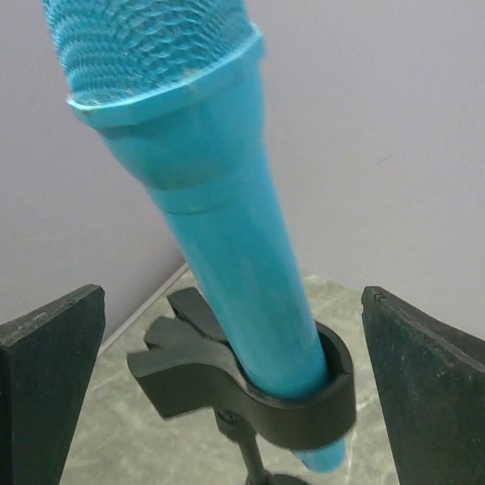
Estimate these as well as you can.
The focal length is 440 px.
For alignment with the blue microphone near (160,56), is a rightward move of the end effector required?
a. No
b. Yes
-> a. No
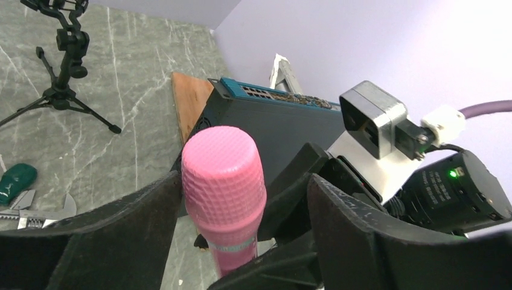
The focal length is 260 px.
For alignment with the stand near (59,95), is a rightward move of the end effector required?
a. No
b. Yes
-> a. No
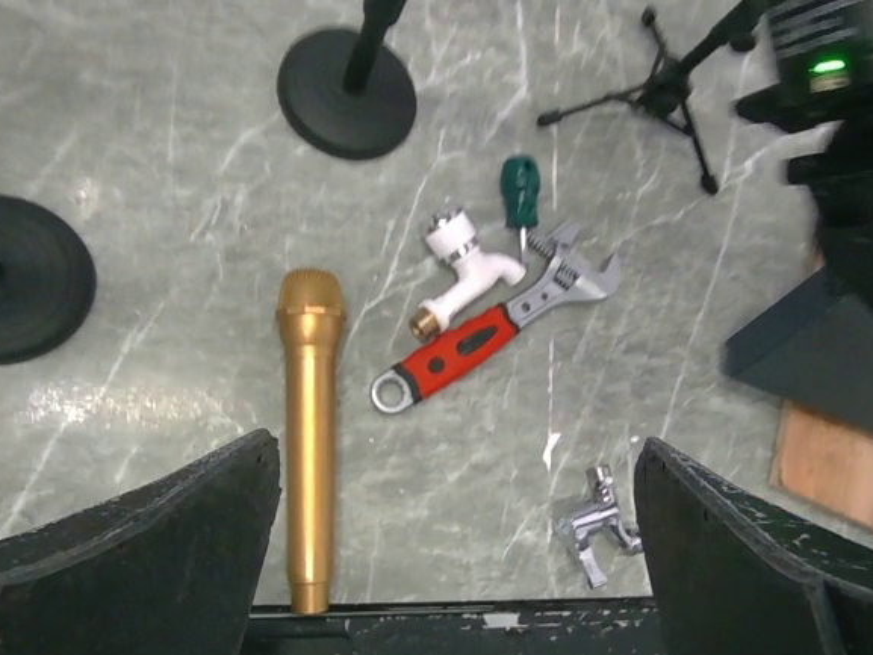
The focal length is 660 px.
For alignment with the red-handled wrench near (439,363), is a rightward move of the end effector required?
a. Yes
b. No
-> b. No
